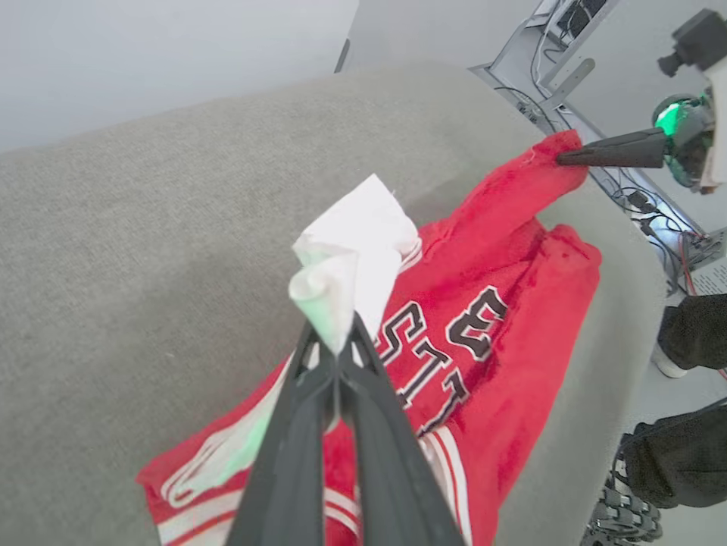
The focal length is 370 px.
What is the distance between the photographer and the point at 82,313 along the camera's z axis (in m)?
0.227

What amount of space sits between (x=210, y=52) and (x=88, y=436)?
1.475 feet

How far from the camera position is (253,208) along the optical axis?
330 millimetres

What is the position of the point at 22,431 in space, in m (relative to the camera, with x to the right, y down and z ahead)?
(-0.182, 0.085, 0.183)

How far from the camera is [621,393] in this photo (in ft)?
1.396

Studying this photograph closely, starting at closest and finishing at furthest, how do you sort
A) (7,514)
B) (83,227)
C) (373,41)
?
(7,514) < (83,227) < (373,41)

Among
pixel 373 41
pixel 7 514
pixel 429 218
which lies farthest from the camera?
pixel 373 41

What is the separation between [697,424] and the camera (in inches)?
32.14

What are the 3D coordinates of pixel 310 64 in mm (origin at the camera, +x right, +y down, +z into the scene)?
(-83, -332, 578)

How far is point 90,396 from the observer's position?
0.672 ft

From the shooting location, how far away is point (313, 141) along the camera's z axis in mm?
419

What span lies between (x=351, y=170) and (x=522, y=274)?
21.2 centimetres

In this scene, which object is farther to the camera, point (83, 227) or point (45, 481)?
point (83, 227)

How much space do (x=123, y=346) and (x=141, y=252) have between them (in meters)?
0.074

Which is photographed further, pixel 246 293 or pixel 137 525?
pixel 246 293

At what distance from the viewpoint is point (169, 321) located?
0.803 feet

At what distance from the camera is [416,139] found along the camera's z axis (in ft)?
1.593

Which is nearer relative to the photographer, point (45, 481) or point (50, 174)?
point (45, 481)

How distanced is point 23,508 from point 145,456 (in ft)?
0.192

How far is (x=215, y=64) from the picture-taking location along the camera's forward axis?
18.29 inches

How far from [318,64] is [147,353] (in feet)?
1.747

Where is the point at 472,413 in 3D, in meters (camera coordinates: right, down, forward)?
(0.078, 0.102, 0.278)
